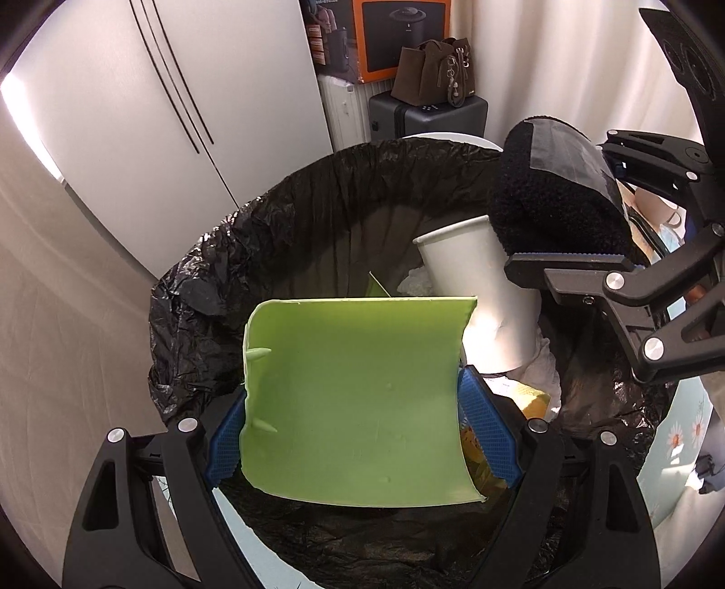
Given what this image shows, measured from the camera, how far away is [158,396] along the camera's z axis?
8.4 centimetres

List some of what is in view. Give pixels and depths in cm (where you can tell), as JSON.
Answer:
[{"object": "daisy-print cloth", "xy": [680, 435]}, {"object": "white paper cup", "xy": [480, 290]}, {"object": "bent green plastic sheet", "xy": [354, 399], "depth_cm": 9.8}, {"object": "black-lined trash bin", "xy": [290, 204], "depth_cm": 15.1}]

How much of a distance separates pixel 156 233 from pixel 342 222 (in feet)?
3.598

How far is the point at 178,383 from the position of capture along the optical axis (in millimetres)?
88

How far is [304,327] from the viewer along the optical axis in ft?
0.321

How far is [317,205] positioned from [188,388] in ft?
0.409

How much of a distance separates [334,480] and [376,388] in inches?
1.51

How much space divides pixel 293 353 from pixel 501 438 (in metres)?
0.076

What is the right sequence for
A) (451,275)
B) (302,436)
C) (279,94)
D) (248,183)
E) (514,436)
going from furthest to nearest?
(248,183), (279,94), (451,275), (302,436), (514,436)

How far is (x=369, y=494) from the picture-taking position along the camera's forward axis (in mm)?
74

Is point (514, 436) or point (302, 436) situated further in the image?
point (302, 436)

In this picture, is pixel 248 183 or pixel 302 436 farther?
pixel 248 183

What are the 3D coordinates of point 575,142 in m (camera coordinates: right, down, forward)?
(0.094, -0.067, 0.082)

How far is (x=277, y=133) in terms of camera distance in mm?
948

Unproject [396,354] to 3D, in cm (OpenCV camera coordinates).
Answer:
(1.3, 2.2, 10.3)

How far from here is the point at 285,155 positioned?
1.046 meters

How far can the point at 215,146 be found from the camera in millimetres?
824

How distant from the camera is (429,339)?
103 mm
